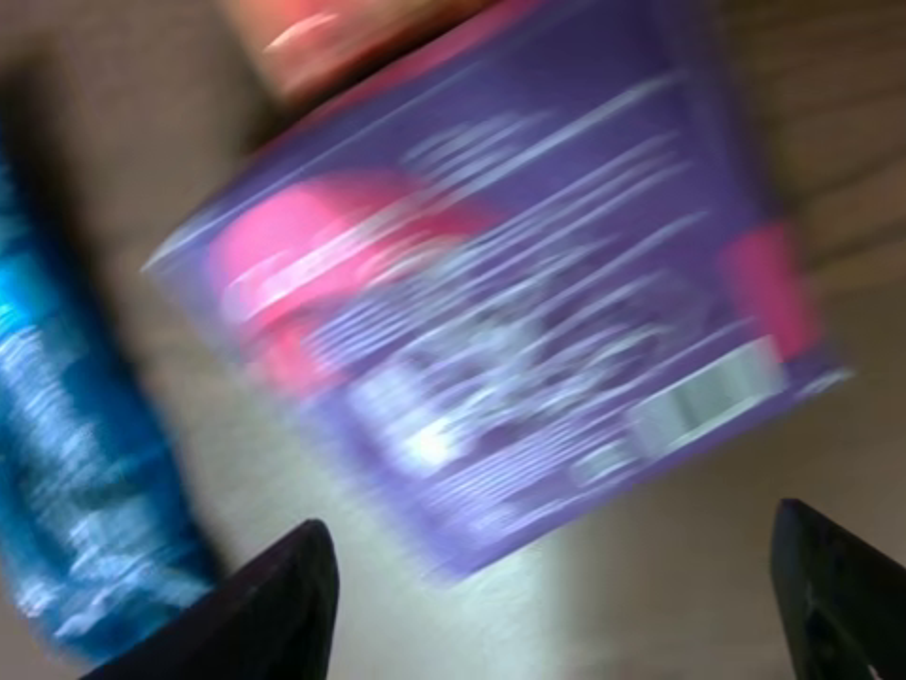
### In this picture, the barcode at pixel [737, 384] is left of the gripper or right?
right

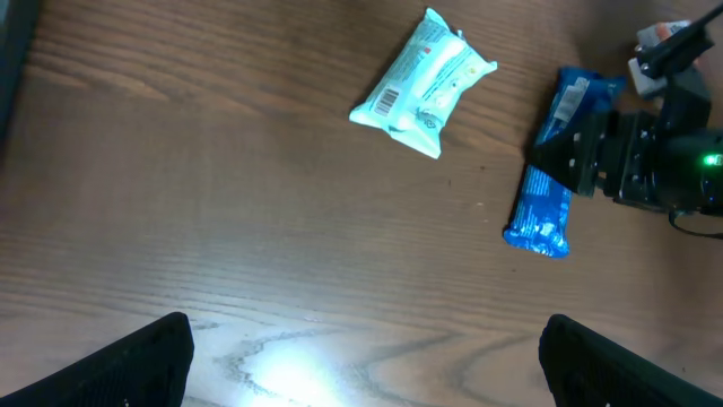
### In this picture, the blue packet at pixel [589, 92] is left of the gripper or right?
right

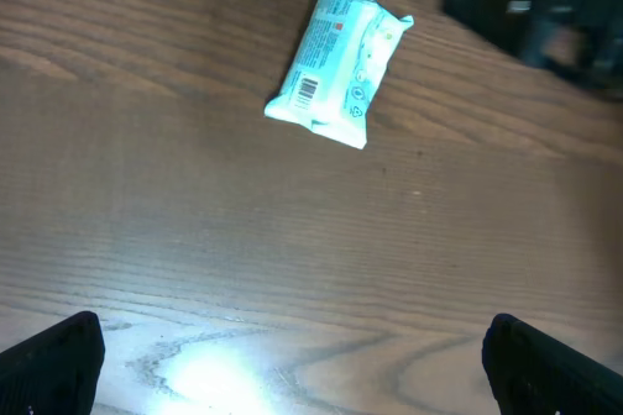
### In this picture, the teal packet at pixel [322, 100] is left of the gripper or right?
right

